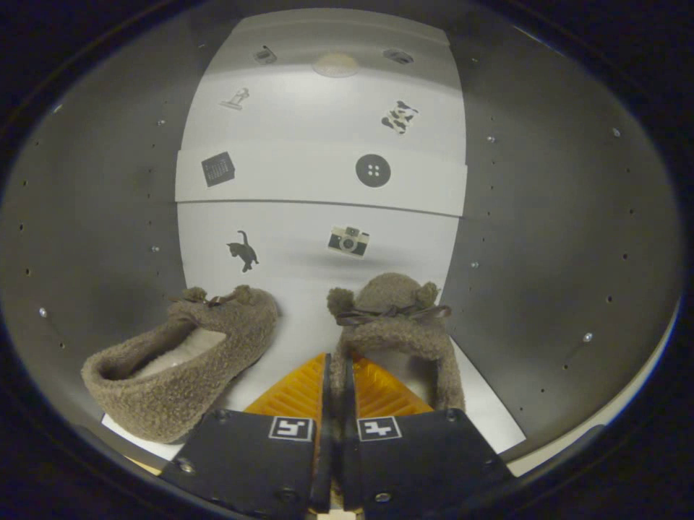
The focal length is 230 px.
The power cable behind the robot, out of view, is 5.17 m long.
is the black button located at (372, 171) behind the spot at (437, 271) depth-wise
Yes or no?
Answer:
no
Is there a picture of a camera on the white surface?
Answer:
Yes, there is a picture of a camera on the white surface.
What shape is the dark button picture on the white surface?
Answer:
The button picture is round.
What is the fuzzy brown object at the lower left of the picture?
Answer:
A slipper
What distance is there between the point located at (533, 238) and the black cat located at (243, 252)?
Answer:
28.2 cm
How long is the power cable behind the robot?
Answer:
The power cable behind the robot is 5.17 m long.
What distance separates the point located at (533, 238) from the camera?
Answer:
14.8 cm
